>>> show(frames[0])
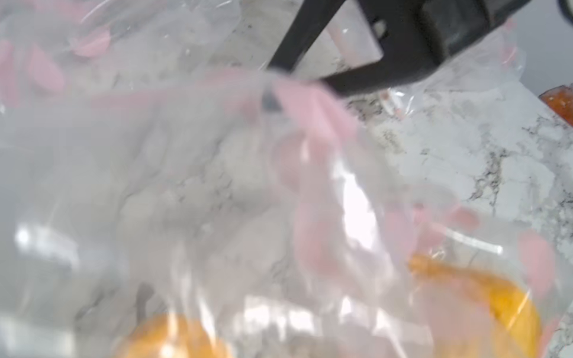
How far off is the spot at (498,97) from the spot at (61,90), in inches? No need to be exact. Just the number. 18
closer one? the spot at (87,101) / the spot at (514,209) spot at (87,101)
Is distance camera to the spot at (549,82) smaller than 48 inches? Yep.
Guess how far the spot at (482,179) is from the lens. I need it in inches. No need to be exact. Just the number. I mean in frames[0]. 15
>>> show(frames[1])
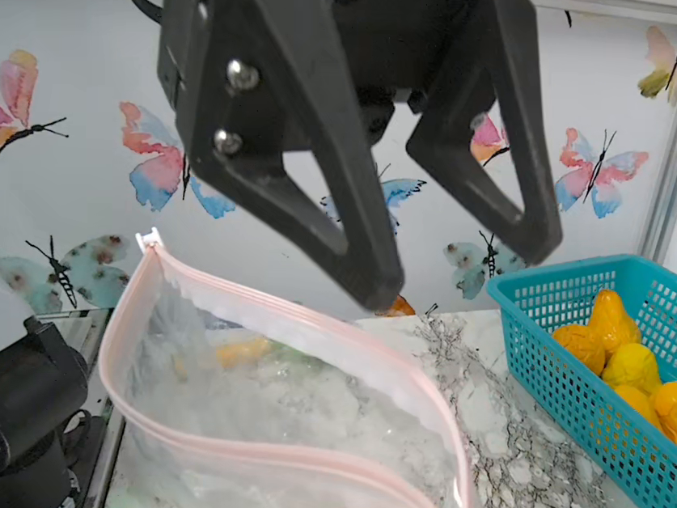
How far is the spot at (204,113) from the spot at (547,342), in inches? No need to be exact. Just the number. 17
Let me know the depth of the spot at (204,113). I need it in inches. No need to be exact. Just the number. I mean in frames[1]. 6
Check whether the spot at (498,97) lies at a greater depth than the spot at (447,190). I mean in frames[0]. Yep.
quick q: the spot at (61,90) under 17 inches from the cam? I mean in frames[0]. Yep.
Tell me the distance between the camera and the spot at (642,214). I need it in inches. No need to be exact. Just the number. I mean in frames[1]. 31
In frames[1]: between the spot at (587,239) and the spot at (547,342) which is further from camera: spot at (587,239)
